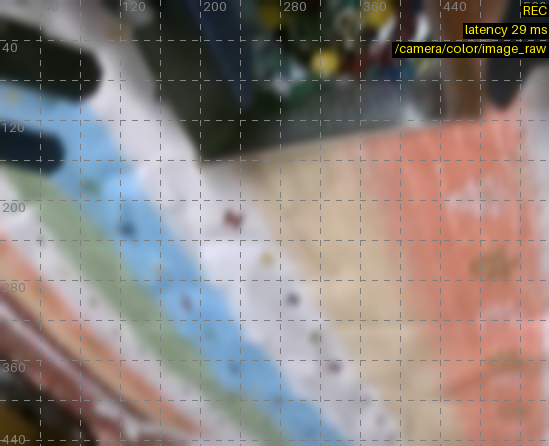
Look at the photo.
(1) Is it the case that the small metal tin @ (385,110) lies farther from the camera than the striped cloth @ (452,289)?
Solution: No.
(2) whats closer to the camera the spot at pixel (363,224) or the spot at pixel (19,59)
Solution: spot at pixel (19,59)
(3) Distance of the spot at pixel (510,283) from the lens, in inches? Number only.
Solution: 12.9
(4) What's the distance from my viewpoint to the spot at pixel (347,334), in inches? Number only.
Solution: 17.4
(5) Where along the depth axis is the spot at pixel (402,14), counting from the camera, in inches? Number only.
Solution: 8.3
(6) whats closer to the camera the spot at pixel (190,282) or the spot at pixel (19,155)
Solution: spot at pixel (19,155)
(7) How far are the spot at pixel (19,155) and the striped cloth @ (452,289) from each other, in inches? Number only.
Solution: 13.0
